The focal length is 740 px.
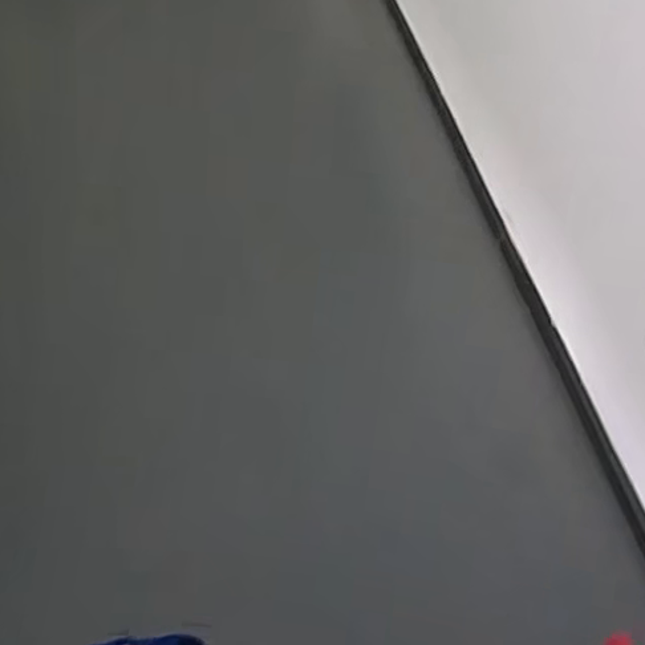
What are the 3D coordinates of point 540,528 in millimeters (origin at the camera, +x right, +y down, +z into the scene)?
(634, 598, 2078)

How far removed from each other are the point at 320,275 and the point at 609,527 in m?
1.170

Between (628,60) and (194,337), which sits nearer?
(628,60)

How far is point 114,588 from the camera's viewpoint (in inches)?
91.33

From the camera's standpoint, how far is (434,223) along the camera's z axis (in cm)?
238.1

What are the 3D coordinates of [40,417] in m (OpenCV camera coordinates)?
(-0.838, 0.284, 2.212)

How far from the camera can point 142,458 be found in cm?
233.7

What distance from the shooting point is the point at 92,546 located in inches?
90.66

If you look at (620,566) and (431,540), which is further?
(431,540)

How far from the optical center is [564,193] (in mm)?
2230

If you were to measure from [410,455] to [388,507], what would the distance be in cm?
18.1

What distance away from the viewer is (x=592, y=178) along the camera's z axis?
7.060ft

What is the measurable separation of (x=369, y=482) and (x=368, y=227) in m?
0.829

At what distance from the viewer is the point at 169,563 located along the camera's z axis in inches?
92.40

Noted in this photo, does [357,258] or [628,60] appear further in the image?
[357,258]

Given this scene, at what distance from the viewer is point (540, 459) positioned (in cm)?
212.3

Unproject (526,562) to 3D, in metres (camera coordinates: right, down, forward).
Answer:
(0.592, 0.695, 2.073)

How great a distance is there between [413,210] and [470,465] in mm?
834

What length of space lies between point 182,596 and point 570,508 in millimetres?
1242

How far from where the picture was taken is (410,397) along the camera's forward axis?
7.742 ft

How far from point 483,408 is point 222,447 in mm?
844
